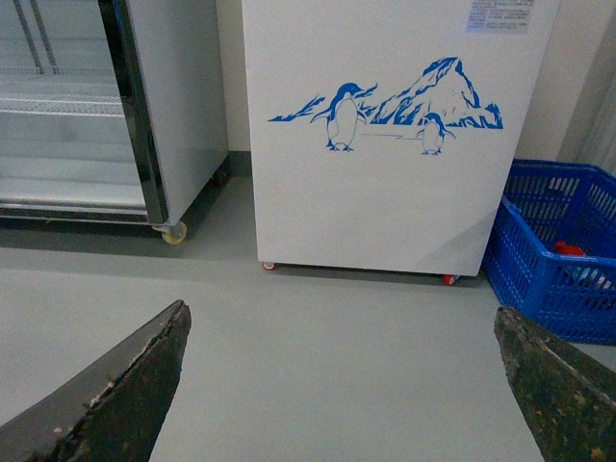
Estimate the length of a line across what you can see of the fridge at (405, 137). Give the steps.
Physical span ≈ 49.7 cm
Edge pixels: (250, 137), (518, 137)
Span in the image = 518 - 250 = 268 px
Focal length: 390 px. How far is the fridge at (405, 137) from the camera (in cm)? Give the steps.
Depth = focal length × physical span / span in the image = 390 × 49.7 / 268 = 72.3 cm
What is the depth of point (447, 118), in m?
0.69
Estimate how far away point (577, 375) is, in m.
0.07
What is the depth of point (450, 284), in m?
0.90
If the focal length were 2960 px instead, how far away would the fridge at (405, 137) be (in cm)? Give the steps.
Depth = focal length × physical span / span in the image = 2960 × 49.7 / 268 = 548.9 cm
